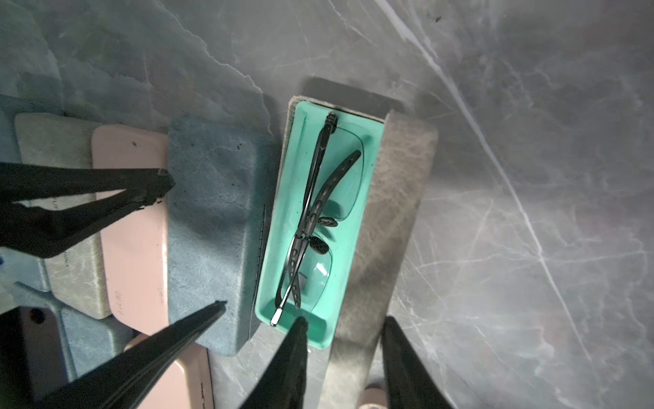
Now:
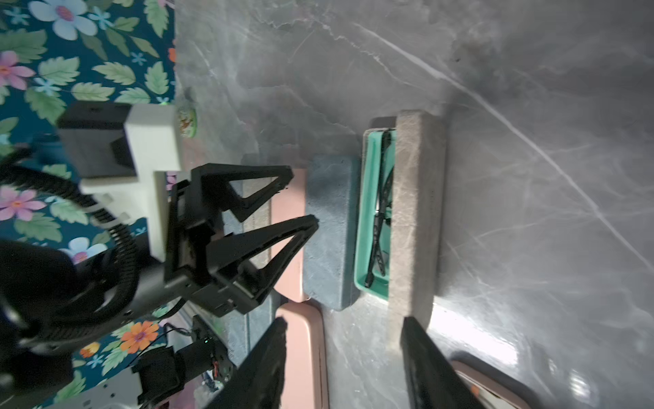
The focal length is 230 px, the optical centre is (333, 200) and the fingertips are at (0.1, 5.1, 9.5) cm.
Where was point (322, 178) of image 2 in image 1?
[199, 167]
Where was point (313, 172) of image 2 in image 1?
[181, 152]
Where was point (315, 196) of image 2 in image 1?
[187, 194]
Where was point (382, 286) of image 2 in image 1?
[294, 318]
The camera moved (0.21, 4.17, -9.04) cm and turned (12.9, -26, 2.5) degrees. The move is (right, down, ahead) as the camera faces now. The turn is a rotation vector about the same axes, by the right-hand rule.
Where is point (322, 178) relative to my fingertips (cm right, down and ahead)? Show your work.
Same point in image 1: (199, 167)
Lens distortion: small
Corrected for the turn = (199, 167) rotated by (-12.9, 26, -2.5) degrees = (317, 224)
Shift in y = 224 - 178 = 46 px
Pixels from centre = 224 - 200 = 24 px
Depth = (focal length × move down - pixels from centre × move ahead) / shift = (230 × 4.17 - 24 × (-9.04)) / 46 = (959.1 - (-216.96)) / 46 = 1176.06 / 46 = 25.6 cm
Right of the camera ≈ -1.3 cm
Down from the camera ≈ -2.3 cm
From the fingertips = (right, down, depth) - fingertips = (-1.3, -2.3, 25.6) - (0.1, 5.1, 9.5) = (-1.4, -7.4, 16.1) cm
Would closing now pinch that exact spot? no
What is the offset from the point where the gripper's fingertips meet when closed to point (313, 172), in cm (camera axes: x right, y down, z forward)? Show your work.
Same point in image 1: (181, 152)
Lens distortion: small
Corrected for the turn = (181, 152) rotated by (-12.9, 26, -2.5) degrees = (304, 212)
Shift in y = 212 - 172 = 40 px
Pixels from centre = 212 - 200 = 12 px
Depth = (focal length × move down - pixels from centre × move ahead) / shift = (230 × 4.17 - 12 × (-9.04)) / 40 = (959.1 - (-108.48)) / 40 = 1067.58 / 40 = 26.7 cm
Right of the camera ≈ -2.3 cm
Down from the camera ≈ -3.0 cm
From the fingertips = (right, down, depth) - fingertips = (-2.3, -3.0, 26.7) - (0.1, 5.1, 9.5) = (-2.4, -8.1, 17.2) cm
Would closing now pinch that exact spot? no
